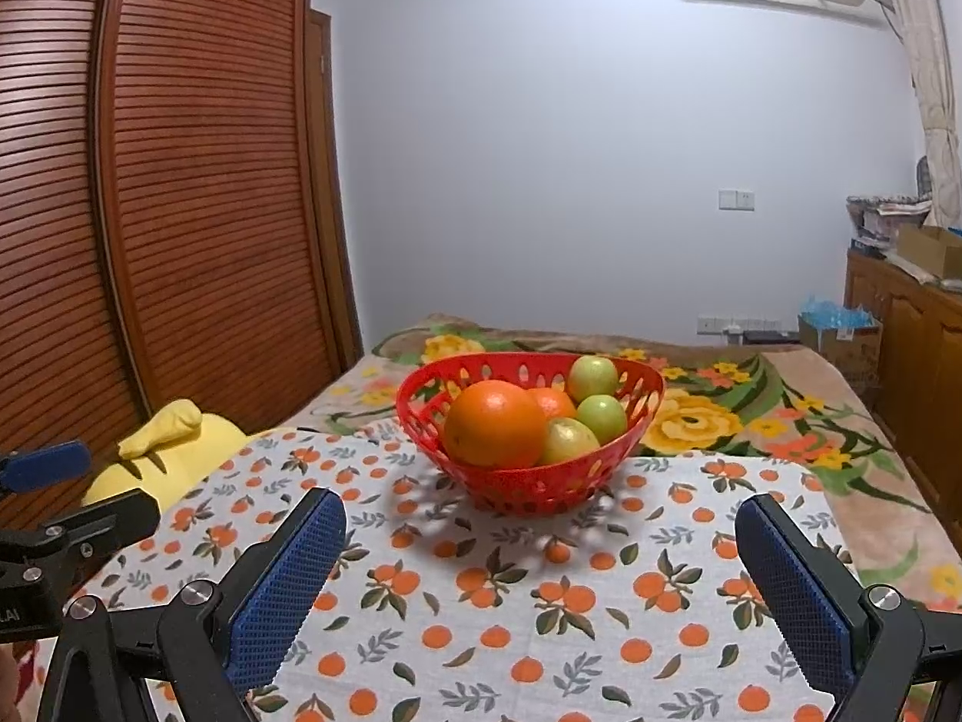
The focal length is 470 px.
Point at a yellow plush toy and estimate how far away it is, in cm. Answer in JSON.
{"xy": [184, 443], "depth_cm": 67.5}
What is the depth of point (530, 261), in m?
2.278
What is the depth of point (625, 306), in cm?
227.9
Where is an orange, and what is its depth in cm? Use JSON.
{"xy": [495, 422], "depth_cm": 33.4}
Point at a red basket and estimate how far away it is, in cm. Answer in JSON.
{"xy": [546, 487], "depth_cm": 35.4}
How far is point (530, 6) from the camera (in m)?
1.774
